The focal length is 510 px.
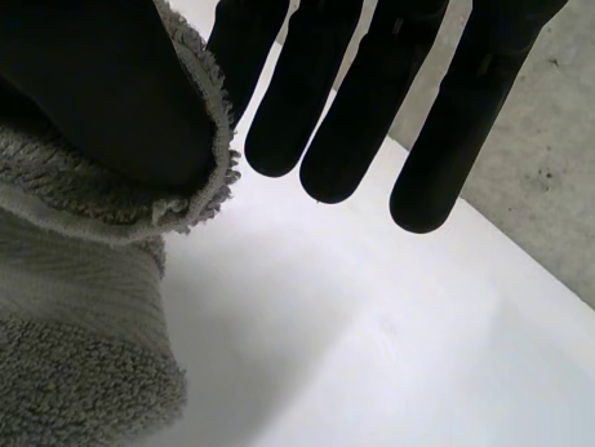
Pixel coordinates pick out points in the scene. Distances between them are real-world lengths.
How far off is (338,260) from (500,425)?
125 millimetres

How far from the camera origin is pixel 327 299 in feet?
0.909

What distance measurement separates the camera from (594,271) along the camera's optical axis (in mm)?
559

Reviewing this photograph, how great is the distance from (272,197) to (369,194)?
126mm

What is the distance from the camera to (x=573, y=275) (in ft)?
1.868

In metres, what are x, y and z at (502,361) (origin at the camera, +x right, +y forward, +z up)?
(0.133, 0.340, -0.090)

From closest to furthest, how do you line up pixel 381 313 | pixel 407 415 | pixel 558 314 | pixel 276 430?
pixel 276 430, pixel 407 415, pixel 381 313, pixel 558 314

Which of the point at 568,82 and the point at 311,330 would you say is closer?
the point at 311,330

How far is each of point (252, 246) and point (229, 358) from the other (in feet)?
0.262

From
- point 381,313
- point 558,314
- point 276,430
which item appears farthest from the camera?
point 558,314

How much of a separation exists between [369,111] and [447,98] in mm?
19

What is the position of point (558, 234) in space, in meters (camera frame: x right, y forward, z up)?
(0.282, 0.568, -0.012)

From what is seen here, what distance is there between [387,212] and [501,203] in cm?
23.2

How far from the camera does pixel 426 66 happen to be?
0.597 metres

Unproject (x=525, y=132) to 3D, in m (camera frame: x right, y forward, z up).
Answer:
(0.246, 0.562, 0.099)

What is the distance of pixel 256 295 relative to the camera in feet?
0.805

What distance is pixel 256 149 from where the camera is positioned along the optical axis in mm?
137

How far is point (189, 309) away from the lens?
21.4cm

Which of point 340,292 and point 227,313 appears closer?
point 227,313

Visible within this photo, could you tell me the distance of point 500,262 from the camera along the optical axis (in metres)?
0.497

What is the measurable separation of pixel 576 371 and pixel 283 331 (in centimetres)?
28.0

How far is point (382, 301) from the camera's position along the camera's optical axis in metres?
0.307

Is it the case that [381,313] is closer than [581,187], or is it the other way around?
[381,313]
